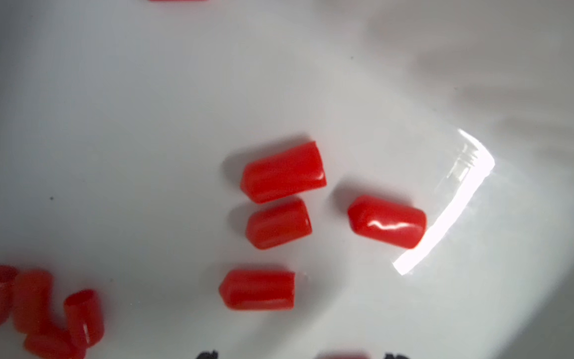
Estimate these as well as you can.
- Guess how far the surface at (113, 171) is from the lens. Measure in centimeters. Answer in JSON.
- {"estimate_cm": 10.3}
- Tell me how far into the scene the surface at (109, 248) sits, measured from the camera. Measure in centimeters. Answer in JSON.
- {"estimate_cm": 11.0}
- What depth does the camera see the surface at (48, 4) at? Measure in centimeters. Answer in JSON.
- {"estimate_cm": 9.0}
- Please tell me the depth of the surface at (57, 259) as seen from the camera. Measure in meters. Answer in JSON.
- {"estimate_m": 0.111}
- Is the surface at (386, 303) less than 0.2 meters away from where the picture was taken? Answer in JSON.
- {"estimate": true}
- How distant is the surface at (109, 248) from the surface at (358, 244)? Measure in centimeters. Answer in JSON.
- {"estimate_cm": 8.0}
